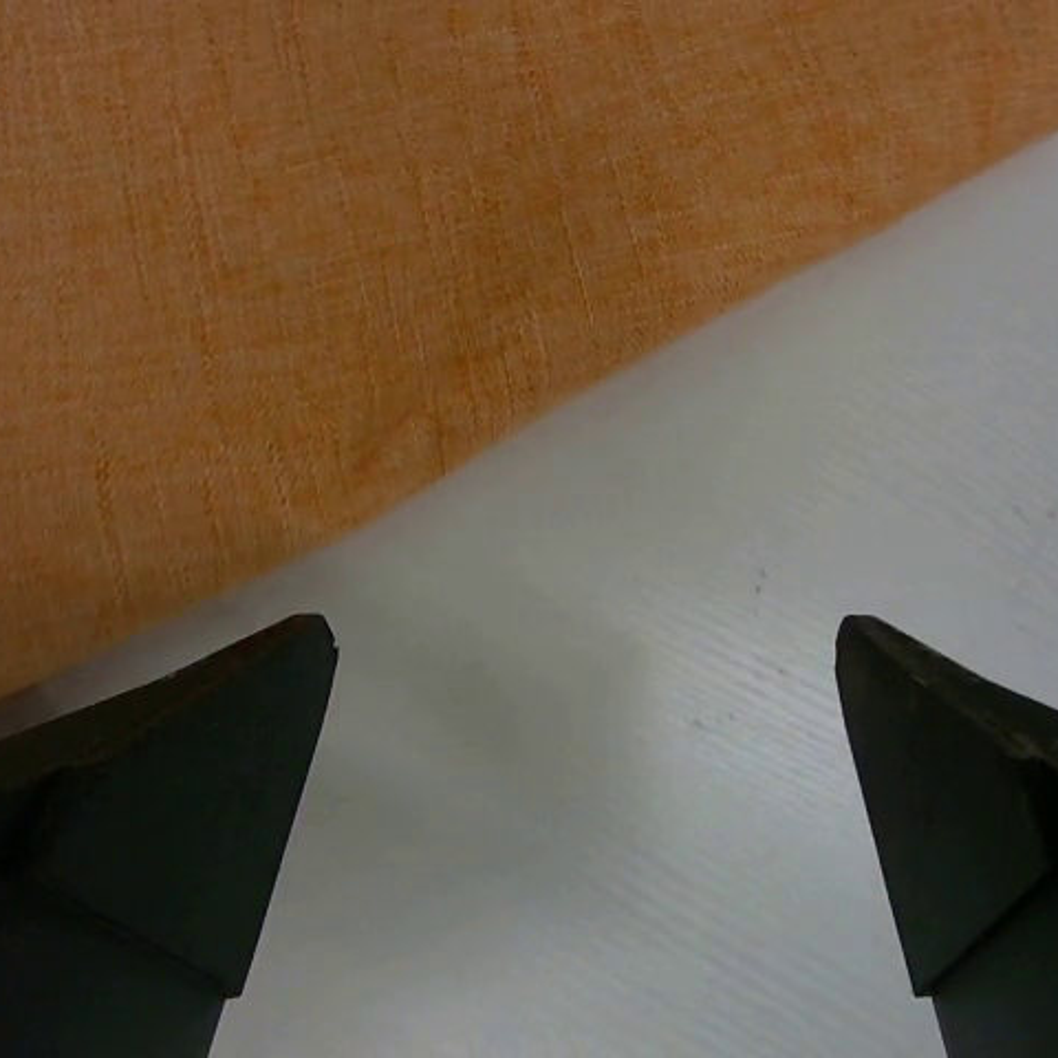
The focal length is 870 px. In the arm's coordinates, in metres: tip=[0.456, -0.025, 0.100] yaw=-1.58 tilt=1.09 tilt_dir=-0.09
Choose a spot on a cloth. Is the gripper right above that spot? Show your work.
Cloth: at (258, 258)
Going straight down, the gripper lands at: (559, 661)
Error right in the image ≈ -0.079 m
Error up in the image ≈ 0.099 m
Image right, in the arm's axes = (cos(yaw), sin(yaw)) = (cos(-1.58), sin(-1.58)) = (-0.009, -1.000)
Image up, in the arm's axes = (-sin(yaw), cos(yaw)) = (1.000, -0.009)
Move = error right · image right + error up · image up = -0.079 · (-0.009, -1.000) + 0.099 · (1.000, -0.009) = (0.100, 0.078) m
Target = tip + move = (0.456, -0.025) + (0.100, 0.078) = (0.556, 0.053) m
Length of the move = √(0.100² + 0.078²) = 0.127 m
Lined up (within 0.02 m)? 0.127 ≥ 0.02, so no
